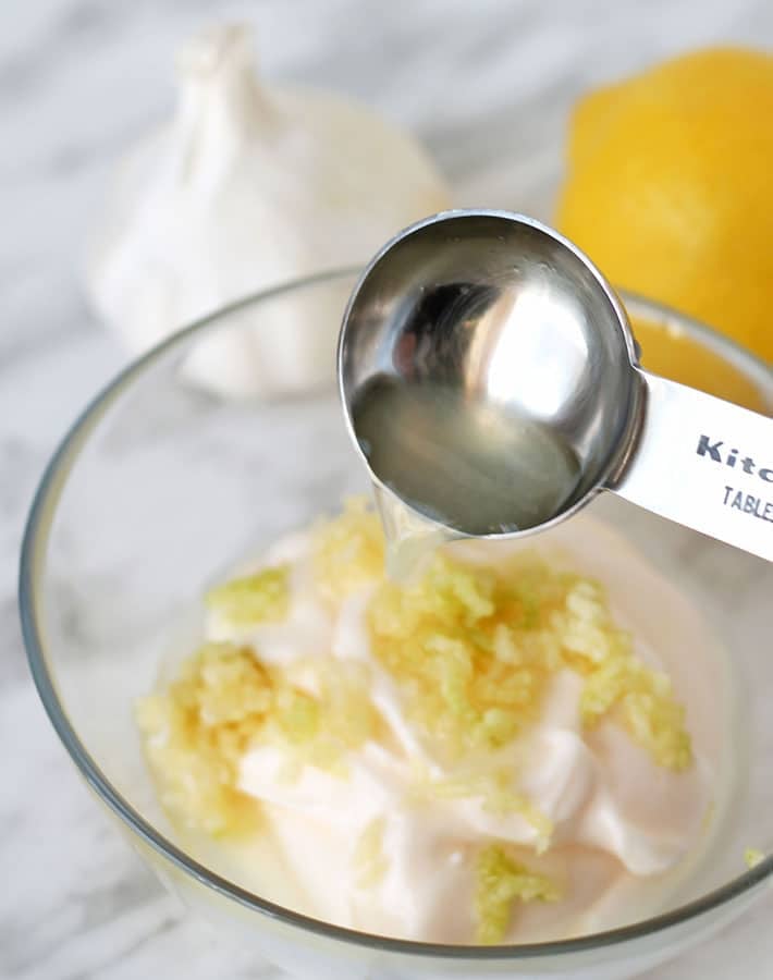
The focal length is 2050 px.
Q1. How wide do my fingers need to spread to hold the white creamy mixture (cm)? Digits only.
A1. 7.8

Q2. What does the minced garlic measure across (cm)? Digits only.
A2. 8.0

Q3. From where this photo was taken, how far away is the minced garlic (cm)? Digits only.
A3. 30.7

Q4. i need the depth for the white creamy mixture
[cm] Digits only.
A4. 30.2

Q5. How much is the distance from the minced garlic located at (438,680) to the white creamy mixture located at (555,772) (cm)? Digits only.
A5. 2.2

